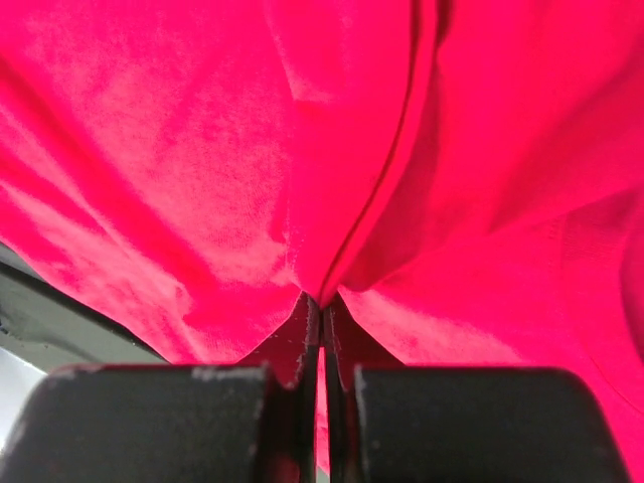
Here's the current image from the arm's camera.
Can you estimate how far the point at (x=302, y=235) is from the point at (x=625, y=427)?
a) 23 inches b) 6 inches c) 11 inches
b
How far does the point at (x=302, y=235) lie from the point of view of this shot?
a) 12 inches b) 6 inches
b
how about the point at (x=370, y=352), is it farther than 2 inches from the camera
a) Yes b) No
a
Length of the straight line joining the point at (x=69, y=270) and the point at (x=129, y=222)?
a) 3 inches b) 2 inches
a
Depth reading at the point at (x=69, y=270)?
a) 10 inches b) 15 inches c) 35 inches d) 23 inches
a
